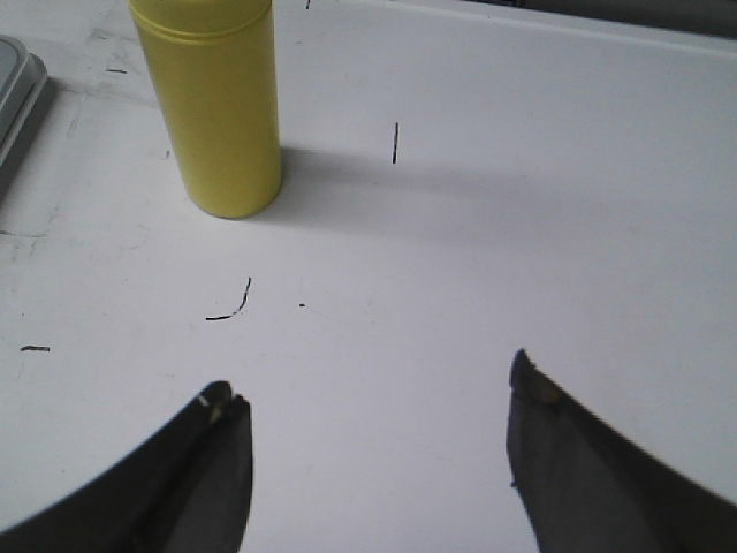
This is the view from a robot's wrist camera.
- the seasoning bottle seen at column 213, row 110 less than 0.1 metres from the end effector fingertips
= no
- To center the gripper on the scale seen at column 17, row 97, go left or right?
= left
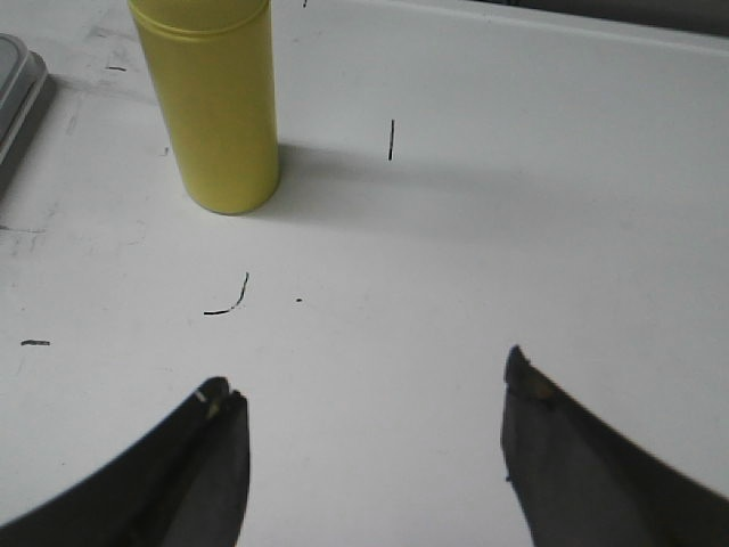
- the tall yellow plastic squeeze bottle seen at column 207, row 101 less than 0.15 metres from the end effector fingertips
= no
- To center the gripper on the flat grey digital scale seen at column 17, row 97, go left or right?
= left
